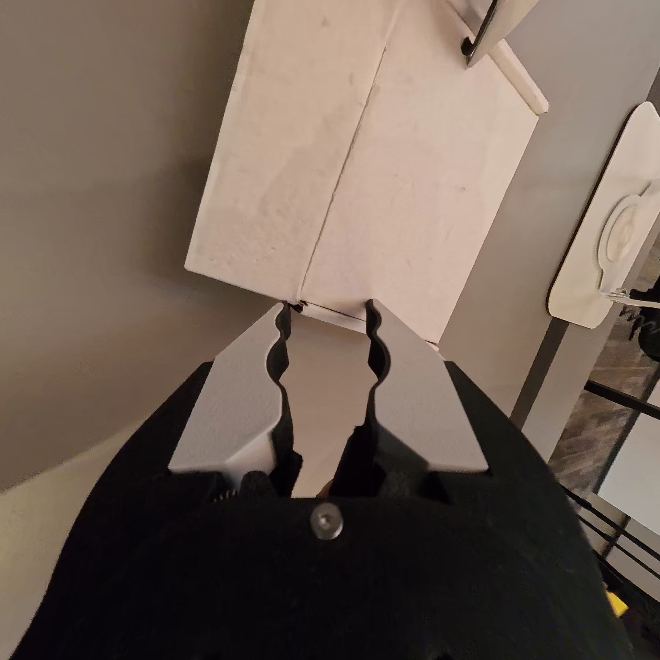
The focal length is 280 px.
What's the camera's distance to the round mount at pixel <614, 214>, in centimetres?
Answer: Around 31.1 centimetres.
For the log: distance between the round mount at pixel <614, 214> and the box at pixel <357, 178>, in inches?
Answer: My estimate is 14.3 inches.
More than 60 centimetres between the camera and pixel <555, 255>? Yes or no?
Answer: No
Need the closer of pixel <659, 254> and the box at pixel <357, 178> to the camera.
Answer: I'd say the box at pixel <357, 178>.
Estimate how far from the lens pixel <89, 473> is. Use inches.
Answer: I'd say 6.5 inches.
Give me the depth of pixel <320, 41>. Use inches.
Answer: 4.2 inches or so.
